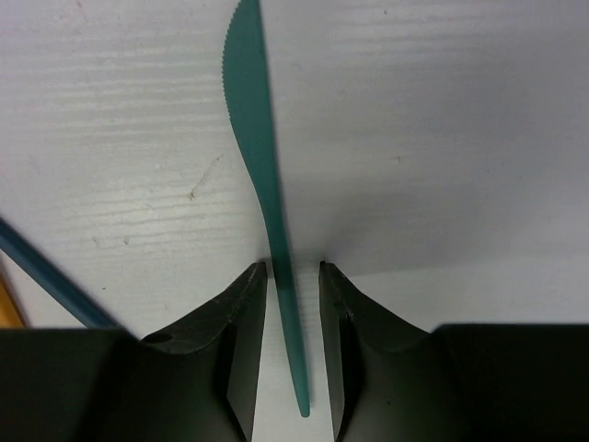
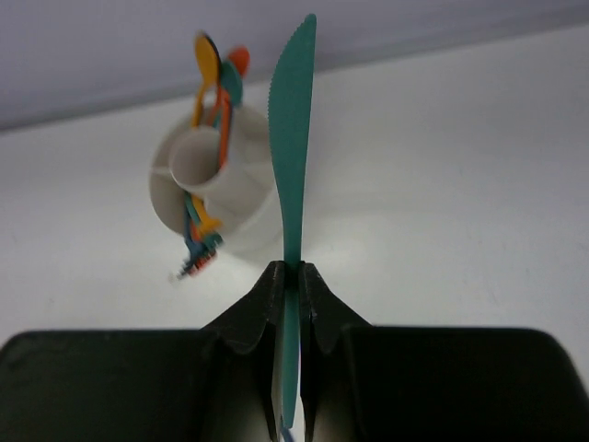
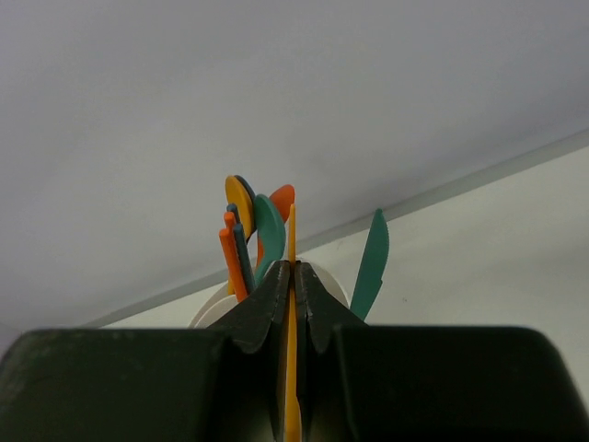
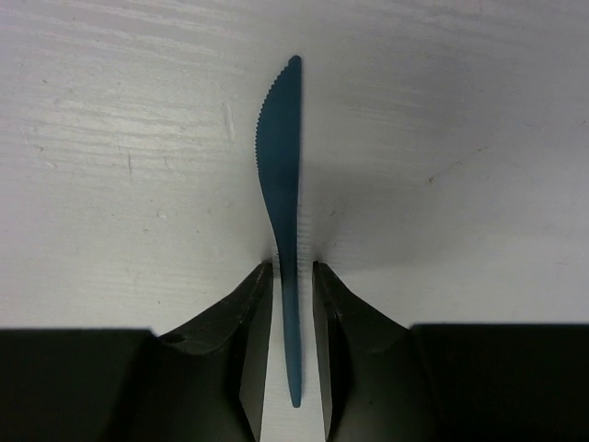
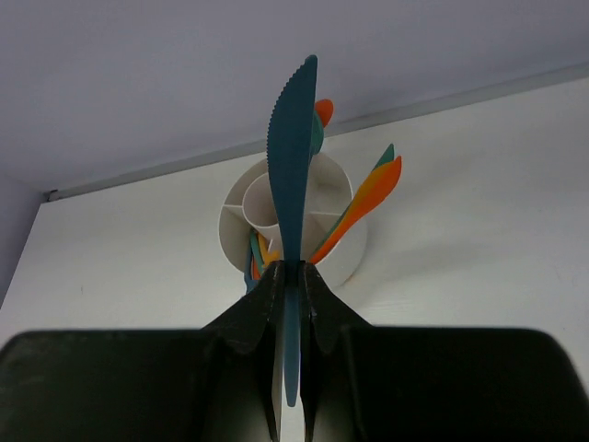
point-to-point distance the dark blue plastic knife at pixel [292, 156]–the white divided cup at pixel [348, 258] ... 26 centimetres
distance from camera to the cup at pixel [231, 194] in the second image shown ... 34 centimetres
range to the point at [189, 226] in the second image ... 38 centimetres
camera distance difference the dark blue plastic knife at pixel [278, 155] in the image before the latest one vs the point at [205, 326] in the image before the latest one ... 4 centimetres
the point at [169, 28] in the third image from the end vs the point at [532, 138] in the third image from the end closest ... the point at [169, 28] in the third image from the end
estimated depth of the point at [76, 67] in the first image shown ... 11 centimetres
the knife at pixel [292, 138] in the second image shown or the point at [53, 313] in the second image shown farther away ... the point at [53, 313] in the second image shown
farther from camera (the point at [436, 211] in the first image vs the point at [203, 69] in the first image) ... the point at [436, 211] in the first image
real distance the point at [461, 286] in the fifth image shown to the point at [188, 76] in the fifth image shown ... 41 centimetres
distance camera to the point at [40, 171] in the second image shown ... 61 centimetres
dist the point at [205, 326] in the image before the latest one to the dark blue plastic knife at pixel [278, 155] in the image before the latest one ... 6 centimetres
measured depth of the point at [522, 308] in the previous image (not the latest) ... 16 centimetres
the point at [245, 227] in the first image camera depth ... 14 centimetres
